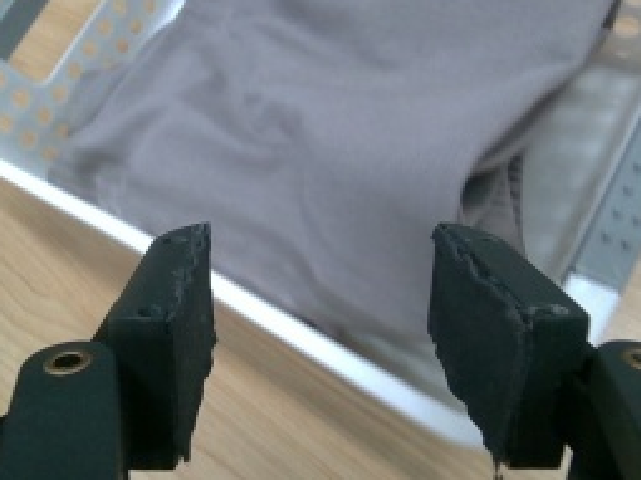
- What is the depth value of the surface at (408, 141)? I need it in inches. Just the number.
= 8
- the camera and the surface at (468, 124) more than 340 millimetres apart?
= No.
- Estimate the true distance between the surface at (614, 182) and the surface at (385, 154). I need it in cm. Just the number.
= 8
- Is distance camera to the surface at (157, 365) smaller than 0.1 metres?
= Yes.
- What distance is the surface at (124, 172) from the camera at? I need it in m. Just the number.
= 0.25
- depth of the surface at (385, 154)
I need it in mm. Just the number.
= 199
